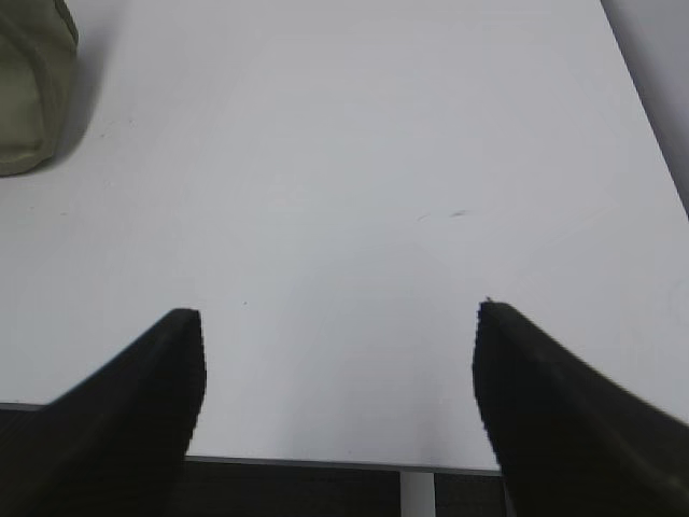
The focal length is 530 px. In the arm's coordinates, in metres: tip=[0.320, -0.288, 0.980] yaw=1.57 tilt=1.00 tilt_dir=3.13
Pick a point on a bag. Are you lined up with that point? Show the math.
Bag: at (39, 37)
Going straight down, the gripper lands at: (332, 477)
Error right in the image ~ -0.204 m
Error up in the image ~ 0.281 m
Image right, in the arm's axes = (cos(yaw), sin(yaw)) = (cos(1.57), sin(1.57)) = (0.001, 1.000)
Image up, in the arm's axes = (-sin(yaw), cos(yaw)) = (-1.000, 0.001)
Move = error right * image right + error up * image up = -0.204 * (0.001, 1.000) + 0.281 * (-1.000, 0.001) = (-0.281, -0.204) m
New position = tip + move = (0.320, -0.288) + (-0.281, -0.204) = (0.039, -0.492) m
Distance to move = sqrt((-0.281)**2 + (-0.204)**2) = 0.347 m
Lined up (within 0.02 m)? 0.347 >= 0.02, so no
